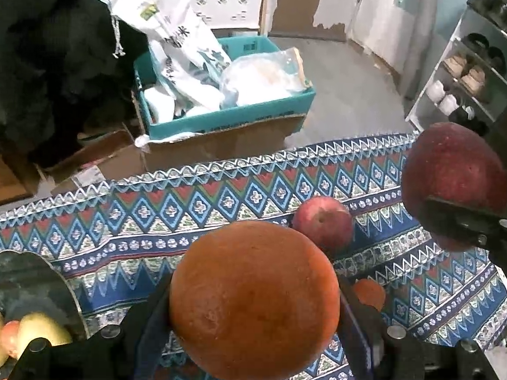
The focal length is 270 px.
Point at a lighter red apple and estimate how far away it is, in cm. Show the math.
Position in the image: (321, 221)
Opposite edges: (302, 203), (351, 243)
Apparent size = √((351 - 302)² + (243 - 203)²) = 63 px
Physical size ≈ 7.4 cm
Depth = focal length × physical size / apparent size = 270 × 7.4 / 63 = 31.7 cm
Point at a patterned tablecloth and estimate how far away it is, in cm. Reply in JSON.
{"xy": [210, 201], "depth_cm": 33.8}
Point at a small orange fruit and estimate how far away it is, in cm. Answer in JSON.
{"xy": [370, 292], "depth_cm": 27.5}
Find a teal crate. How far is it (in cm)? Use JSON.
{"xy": [226, 117], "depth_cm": 47.8}
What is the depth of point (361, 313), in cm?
8.4
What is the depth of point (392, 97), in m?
1.266
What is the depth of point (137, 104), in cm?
49.4
